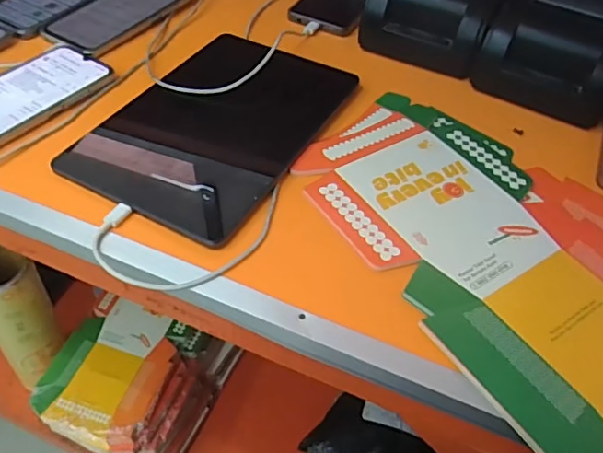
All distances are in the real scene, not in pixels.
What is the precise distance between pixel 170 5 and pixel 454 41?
321 millimetres

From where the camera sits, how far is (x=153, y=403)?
83.3 cm

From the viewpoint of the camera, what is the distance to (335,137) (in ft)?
1.573

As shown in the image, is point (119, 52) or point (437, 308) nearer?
point (437, 308)

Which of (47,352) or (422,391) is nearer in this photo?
(422,391)

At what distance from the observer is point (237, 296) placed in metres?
0.363

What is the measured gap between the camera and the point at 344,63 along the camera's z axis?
1.847 ft

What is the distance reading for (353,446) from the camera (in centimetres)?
86.2

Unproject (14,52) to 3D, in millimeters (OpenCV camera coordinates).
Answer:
(-294, -179, 531)

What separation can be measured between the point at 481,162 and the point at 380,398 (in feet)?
0.745

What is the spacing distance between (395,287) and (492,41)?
0.973ft

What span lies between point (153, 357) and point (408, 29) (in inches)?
25.10

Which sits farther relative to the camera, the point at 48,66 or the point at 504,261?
the point at 48,66

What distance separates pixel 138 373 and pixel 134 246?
0.537 metres

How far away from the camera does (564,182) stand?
1.518 ft

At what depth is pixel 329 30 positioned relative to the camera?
2.008 feet

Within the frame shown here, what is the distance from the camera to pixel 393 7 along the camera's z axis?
0.550 meters

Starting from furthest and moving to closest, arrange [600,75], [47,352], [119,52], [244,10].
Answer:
[47,352] → [244,10] → [119,52] → [600,75]

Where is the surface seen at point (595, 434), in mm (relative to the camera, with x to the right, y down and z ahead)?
(166, 117, 313)

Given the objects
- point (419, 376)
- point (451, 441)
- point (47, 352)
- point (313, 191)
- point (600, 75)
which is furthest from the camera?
point (47, 352)

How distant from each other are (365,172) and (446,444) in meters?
0.211

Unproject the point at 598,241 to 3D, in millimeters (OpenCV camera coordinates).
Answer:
(226, 11, 412)

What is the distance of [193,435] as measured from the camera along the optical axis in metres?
0.948
